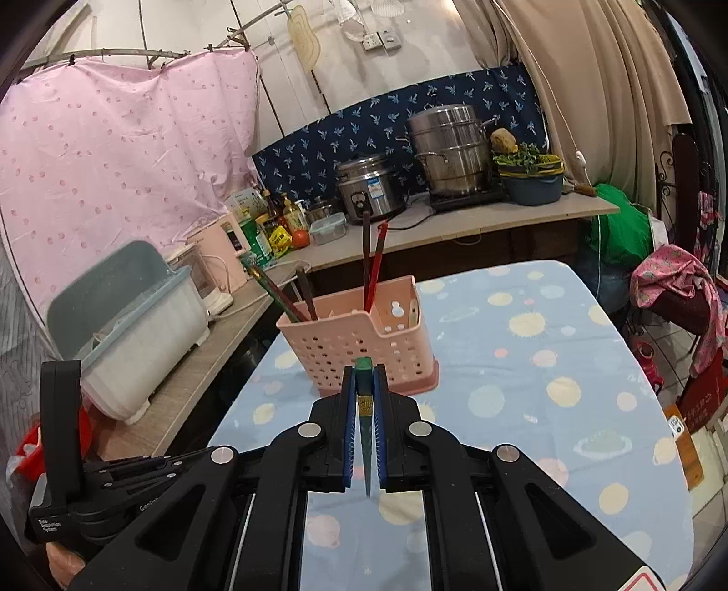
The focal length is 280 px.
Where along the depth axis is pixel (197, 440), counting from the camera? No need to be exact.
67 cm.
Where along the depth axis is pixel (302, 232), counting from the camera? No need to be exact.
112 cm.
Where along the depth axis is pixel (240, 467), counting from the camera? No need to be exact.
6 cm.
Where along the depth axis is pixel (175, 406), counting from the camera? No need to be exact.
42 cm.
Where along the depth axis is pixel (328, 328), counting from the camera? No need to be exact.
34 cm.
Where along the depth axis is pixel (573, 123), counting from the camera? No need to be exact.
72 cm.
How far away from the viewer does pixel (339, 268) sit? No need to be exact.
101 cm.
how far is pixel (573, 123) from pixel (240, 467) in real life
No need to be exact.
Around 134 cm, point to point.
